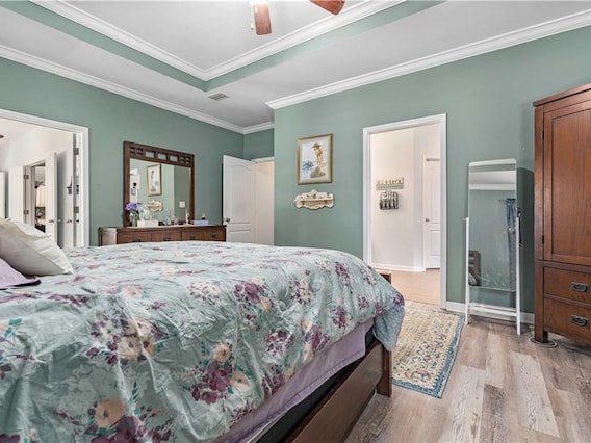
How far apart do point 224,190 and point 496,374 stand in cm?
432

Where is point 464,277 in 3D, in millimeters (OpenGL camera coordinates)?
(1750, -576, -3206)

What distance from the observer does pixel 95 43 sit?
9.89 ft

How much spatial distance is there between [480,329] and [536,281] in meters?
0.63

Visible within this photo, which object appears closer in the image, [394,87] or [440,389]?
[440,389]

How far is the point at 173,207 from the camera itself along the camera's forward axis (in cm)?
474

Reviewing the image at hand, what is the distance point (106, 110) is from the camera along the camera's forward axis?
3.89 m

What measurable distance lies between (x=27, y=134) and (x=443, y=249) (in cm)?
678

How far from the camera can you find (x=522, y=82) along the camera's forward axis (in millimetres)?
2951

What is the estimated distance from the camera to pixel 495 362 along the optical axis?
7.06 ft

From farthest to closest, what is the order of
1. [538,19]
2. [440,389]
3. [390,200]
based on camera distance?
[390,200] > [538,19] > [440,389]

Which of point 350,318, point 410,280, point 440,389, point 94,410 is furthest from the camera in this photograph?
point 410,280

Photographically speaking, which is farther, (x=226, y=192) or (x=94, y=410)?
(x=226, y=192)

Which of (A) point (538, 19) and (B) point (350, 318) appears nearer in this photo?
(B) point (350, 318)

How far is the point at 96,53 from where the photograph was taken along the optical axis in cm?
316

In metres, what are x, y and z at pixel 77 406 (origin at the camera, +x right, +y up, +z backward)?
(-0.36, -0.31, -0.51)

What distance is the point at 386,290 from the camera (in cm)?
167

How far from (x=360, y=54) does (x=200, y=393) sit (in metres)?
3.49

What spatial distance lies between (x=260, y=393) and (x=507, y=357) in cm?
219

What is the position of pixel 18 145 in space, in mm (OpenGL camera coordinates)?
(-5080, 1401, -5613)

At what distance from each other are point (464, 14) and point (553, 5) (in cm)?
70

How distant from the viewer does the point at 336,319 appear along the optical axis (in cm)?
124

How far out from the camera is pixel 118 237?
11.8 feet
